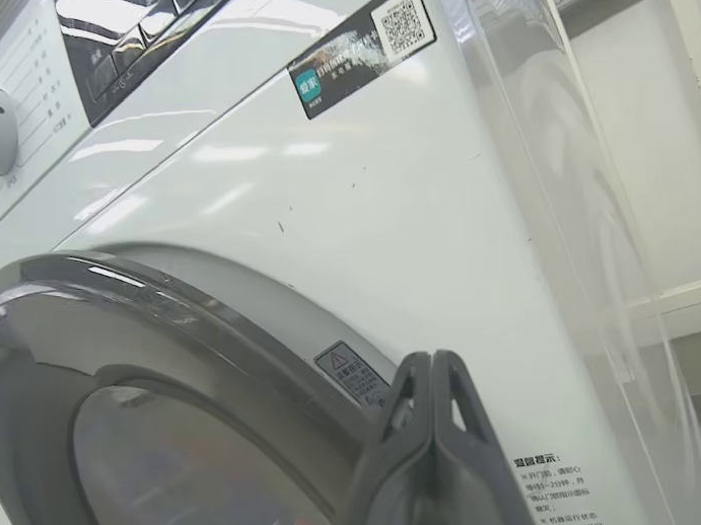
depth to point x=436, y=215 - 19.1 cm
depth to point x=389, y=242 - 20.4 cm
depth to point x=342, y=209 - 21.1 cm
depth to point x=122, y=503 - 41.4 cm
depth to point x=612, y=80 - 73.5 cm
